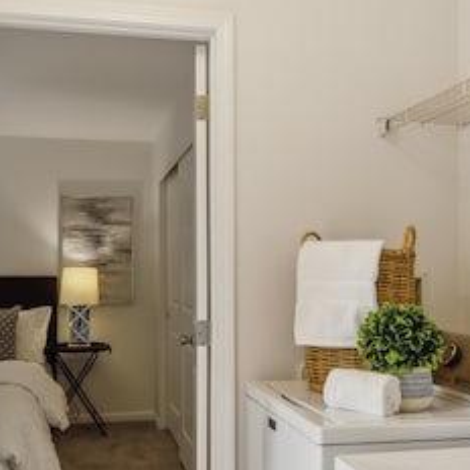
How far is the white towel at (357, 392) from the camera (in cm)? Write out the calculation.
Endpoints: (323, 387), (401, 398)
True span ≈ 19.5 cm
Span in the image = √((401 - 323)² + (398 - 387)²) = 79 px
Focal length ≈ 600 px
Distance from the camera = focal length · true span / span in the image = 600 · 19.5 / 79 = 148.1 cm
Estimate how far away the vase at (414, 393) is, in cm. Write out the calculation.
Endpoints: (416, 368), (416, 412)
True span ≈ 10.9 cm
Span in the image = 412 - 368 = 44 px
Distance from the camera = focal length · true span / span in the image = 600 · 10.9 / 44 = 148.6 cm
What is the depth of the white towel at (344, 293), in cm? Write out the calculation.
Endpoints: (338, 240), (338, 349)
True span ≈ 30.4 cm
Span in the image = 349 - 240 = 109 px
Distance from the camera = focal length · true span / span in the image = 600 · 30.4 / 109 = 167.3 cm
